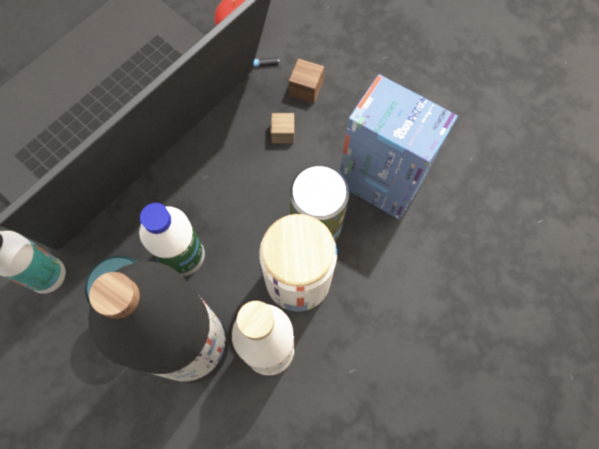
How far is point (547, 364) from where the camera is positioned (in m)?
0.667

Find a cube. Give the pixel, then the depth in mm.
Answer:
[306, 80], 752 mm

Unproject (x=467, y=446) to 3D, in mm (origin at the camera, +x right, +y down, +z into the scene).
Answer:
(194, 257, 637)

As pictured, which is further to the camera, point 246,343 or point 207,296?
point 207,296

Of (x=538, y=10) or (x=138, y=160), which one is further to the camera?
(x=538, y=10)

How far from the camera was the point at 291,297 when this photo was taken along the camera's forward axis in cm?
60.6

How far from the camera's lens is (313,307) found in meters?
0.680

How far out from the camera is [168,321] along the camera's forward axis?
0.427 meters

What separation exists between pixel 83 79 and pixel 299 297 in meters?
0.456

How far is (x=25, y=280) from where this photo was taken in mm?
632

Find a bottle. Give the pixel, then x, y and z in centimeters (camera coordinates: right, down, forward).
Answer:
[155,324], at (-10.9, 7.5, 41.6)

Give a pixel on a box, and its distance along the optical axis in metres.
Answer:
[392, 144], 0.572 metres

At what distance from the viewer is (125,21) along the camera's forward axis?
32.07 inches

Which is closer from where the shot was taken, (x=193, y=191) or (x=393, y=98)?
(x=393, y=98)

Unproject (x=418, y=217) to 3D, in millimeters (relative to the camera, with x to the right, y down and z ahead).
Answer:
(158, -9, 728)

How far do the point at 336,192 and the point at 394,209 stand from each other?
12.9 cm

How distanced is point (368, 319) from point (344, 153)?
8.14 inches

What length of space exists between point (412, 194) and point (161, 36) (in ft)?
1.449

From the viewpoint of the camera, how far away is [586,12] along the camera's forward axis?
0.836 m

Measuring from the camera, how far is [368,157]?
62.7 centimetres
